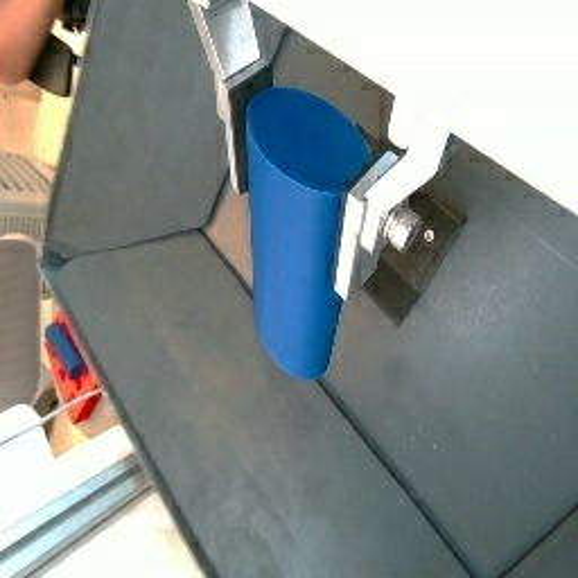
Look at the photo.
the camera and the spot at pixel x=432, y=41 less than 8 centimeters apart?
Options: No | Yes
Yes
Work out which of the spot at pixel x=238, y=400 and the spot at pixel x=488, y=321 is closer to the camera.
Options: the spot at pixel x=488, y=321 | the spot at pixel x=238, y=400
the spot at pixel x=488, y=321
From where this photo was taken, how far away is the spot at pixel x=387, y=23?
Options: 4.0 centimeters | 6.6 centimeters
6.6 centimeters
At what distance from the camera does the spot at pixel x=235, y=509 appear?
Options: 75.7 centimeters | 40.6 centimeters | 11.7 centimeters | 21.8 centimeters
40.6 centimeters
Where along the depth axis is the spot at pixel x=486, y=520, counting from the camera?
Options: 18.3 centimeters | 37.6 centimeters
37.6 centimeters
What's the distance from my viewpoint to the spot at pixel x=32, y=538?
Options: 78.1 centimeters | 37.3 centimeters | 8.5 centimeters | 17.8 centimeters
37.3 centimeters
